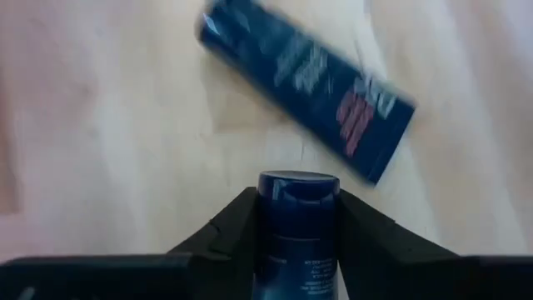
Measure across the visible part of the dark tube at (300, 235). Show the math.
True span: about 2.6 cm
Edge pixels: (258, 235), (335, 236)
Span in the image = sqrt((335 - 258)^2 + (236 - 235)^2) = 77 px
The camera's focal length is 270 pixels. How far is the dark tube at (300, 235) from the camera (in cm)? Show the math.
Depth = focal length * true span / span in the image = 270 * 2.6 / 77 = 9.1 cm
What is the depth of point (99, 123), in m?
0.122
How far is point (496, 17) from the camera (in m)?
0.145
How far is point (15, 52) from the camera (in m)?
0.123
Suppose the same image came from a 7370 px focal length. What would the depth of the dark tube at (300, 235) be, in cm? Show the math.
Depth = focal length * true span / span in the image = 7370 * 2.6 / 77 = 248.9 cm
